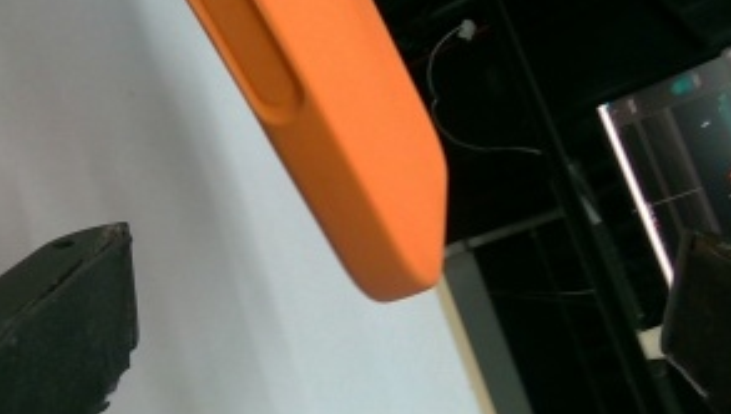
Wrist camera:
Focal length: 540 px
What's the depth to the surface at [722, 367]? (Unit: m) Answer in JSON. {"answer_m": 0.079}
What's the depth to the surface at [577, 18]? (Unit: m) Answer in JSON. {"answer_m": 1.577}
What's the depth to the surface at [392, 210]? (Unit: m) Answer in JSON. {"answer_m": 0.094}
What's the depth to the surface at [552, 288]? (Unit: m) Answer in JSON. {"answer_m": 1.723}
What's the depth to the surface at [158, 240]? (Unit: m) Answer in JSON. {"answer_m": 0.190}
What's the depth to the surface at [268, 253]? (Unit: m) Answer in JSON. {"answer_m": 0.247}
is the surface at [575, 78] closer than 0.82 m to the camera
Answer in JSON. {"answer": false}
